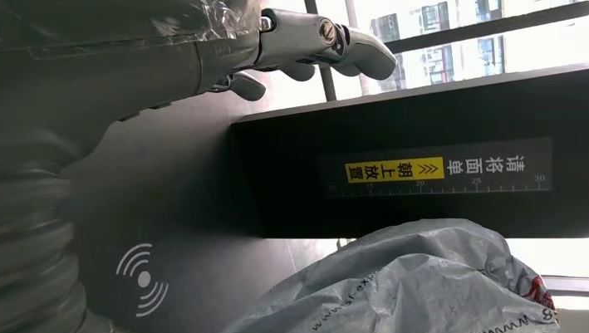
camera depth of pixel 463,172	30.9 centimetres
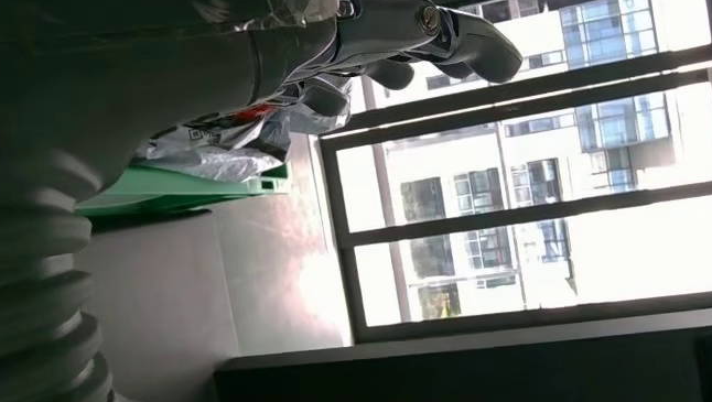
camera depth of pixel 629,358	33.3 centimetres
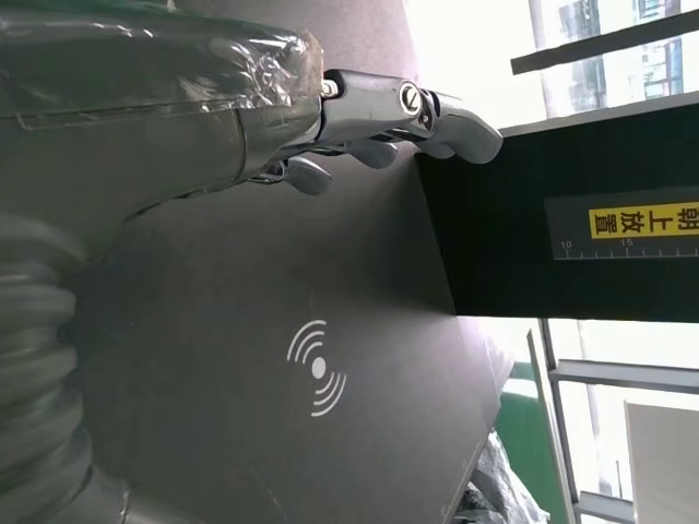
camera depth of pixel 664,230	27.9 centimetres
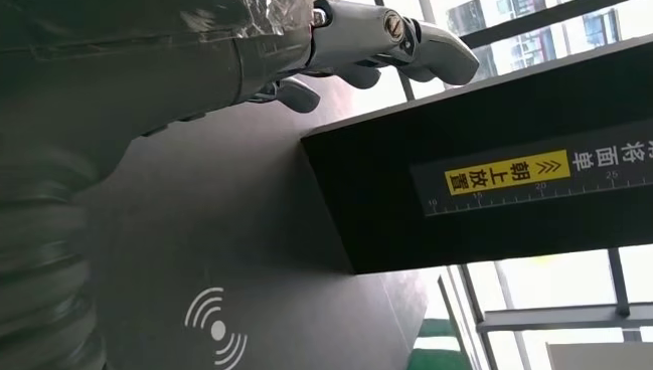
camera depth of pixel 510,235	33.3 centimetres
